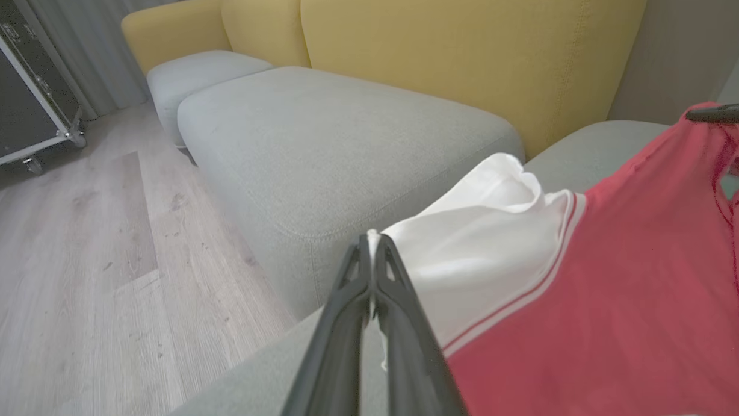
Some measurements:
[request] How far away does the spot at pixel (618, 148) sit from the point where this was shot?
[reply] 43.4 cm
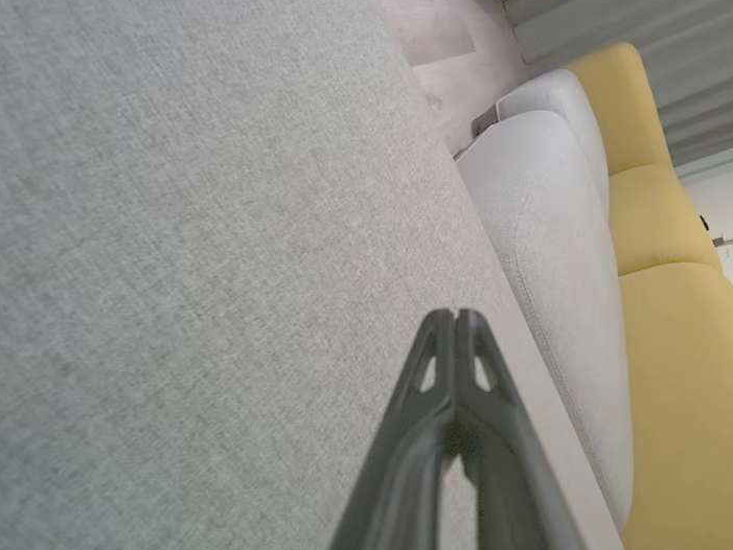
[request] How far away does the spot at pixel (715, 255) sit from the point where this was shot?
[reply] 156.9 cm
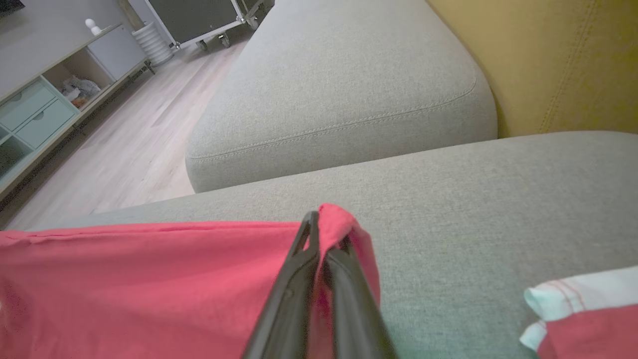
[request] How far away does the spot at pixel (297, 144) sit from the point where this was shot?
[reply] 38.6 cm
